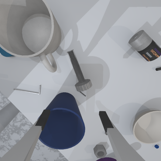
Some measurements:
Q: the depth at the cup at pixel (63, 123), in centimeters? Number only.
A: 23.6
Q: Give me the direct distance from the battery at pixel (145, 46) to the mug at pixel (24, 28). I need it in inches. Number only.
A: 9.9
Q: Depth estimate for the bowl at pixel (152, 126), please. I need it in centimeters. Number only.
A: 30.0
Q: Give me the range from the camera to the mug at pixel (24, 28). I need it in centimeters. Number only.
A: 20.8
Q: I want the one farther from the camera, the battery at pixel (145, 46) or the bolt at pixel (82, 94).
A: bolt
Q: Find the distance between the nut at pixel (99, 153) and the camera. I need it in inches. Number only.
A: 12.2
